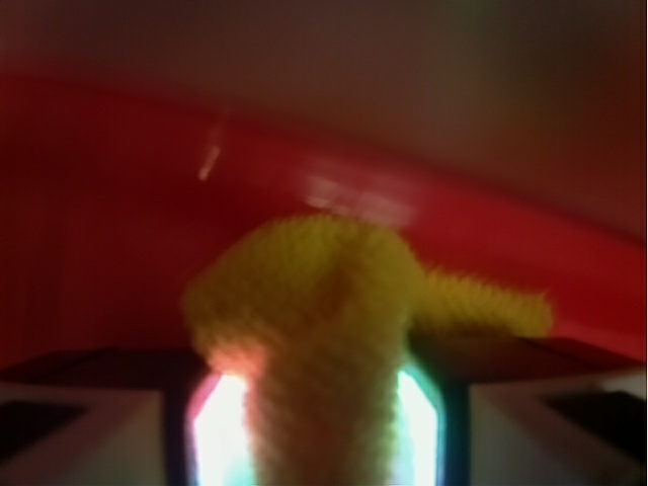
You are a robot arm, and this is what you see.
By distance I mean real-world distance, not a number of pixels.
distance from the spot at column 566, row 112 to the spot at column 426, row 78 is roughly 1.8 inches
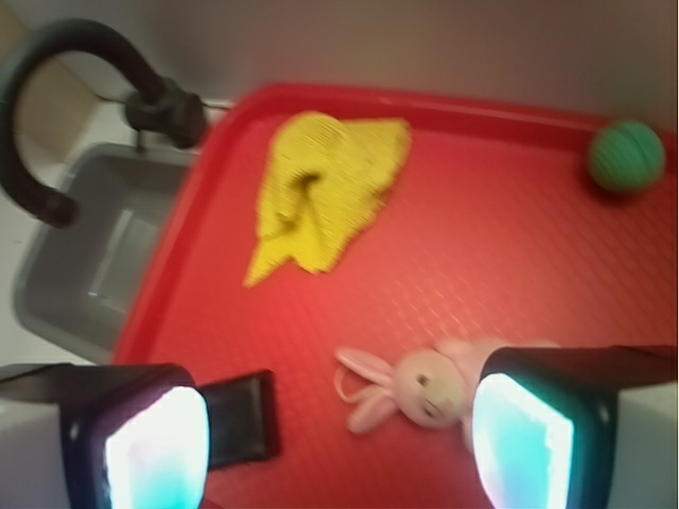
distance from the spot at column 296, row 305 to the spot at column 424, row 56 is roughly 7.1 inches
